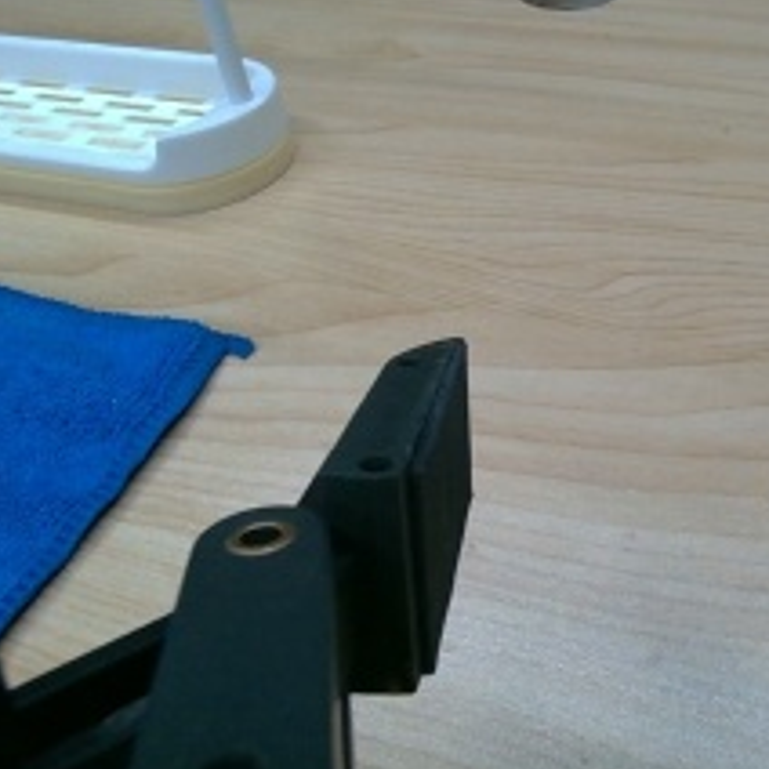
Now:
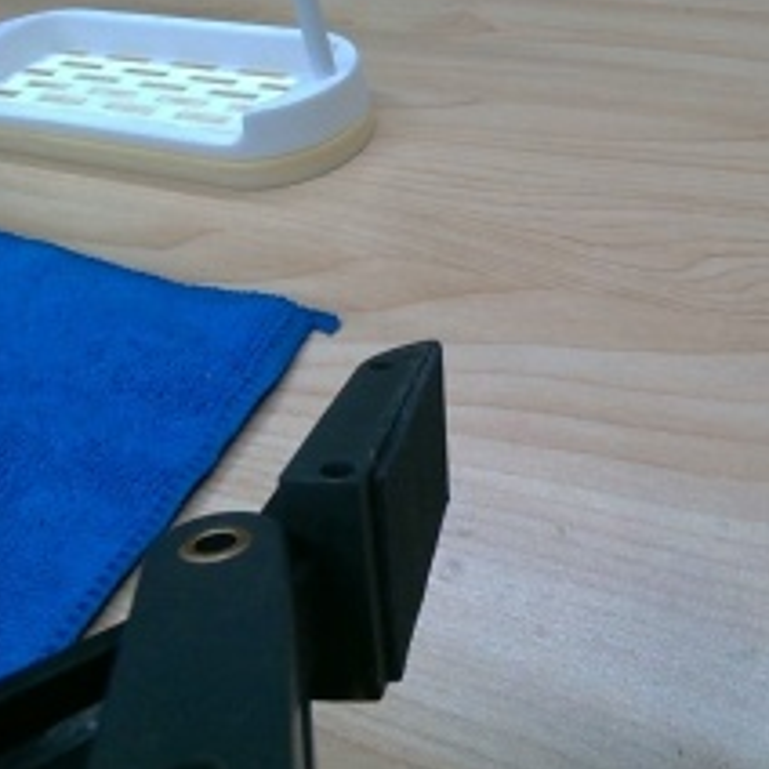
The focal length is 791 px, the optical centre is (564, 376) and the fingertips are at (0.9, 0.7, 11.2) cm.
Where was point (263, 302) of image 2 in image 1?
[175, 327]
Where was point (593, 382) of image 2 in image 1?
[506, 400]
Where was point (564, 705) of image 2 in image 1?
[470, 719]
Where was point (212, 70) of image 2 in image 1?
[128, 96]
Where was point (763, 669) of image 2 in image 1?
[667, 675]
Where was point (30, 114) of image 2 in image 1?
out of view
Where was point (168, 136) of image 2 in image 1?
[80, 161]
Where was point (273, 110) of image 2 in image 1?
[188, 135]
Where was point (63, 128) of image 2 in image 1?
out of view
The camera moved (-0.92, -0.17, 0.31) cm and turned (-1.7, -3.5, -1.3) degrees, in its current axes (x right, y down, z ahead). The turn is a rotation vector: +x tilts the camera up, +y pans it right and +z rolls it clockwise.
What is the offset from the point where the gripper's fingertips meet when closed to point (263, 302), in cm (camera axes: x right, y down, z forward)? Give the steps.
Same point in image 1: (175, 327)
Lens distortion: small
With the camera's turn undone = (175, 327) rotated by (1.7, 3.5, 1.3) degrees = (234, 297)
Shift in x = 234 - 263 = -29 px
Pixels from centre = 234 - 564 = -330 px
Depth = (focal length × move right - pixels from centre × move ahead) / shift = (791 × (-0.92) - (-330) × 0.31) / (-29) = (-727.72 - (-102.3)) / (-29) = -625.42 / (-29) = 21.6 cm
Right of the camera = (x - centre x) × depth / focal length = (263 - 564) × 21.6 / 791 = -8.2 cm
Down from the camera = (y - centre y) × depth / focal length = (302 - 376) × 21.6 / 791 = -2.0 cm
From the fingertips = (right, down, depth) - fingertips = (-8.2, -2.0, 21.6) - (0.9, 0.7, 11.2) = (-9.1, -2.7, 10.4) cm
Would the fingertips close on that exact spot? no
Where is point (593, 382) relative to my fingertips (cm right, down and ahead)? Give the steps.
Same point in image 1: (506, 400)
Lens distortion: small
With the camera's turn undone = (506, 400) rotated by (1.7, 3.5, 1.3) degrees = (554, 376)
Shift in x = 554 - 593 = -39 px
Pixels from centre = 554 - 564 = -10 px
Depth = (focal length × move right - pixels from centre × move ahead) / shift = (791 × (-0.92) - (-10) × 0.31) / (-39) = (-727.72 - (-3.1)) / (-39) = -724.62 / (-39) = 18.6 cm
Right of the camera = (x - centre x) × depth / focal length = (593 - 564) × 18.6 / 791 = 0.7 cm
Down from the camera = (y - centre y) × depth / focal length = (382 - 376) × 18.6 / 791 = 0.1 cm
From the fingertips = (right, down, depth) - fingertips = (0.7, 0.1, 18.6) - (0.9, 0.7, 11.2) = (-0.2, -0.6, 7.4) cm
Would the fingertips close on that exact spot? no
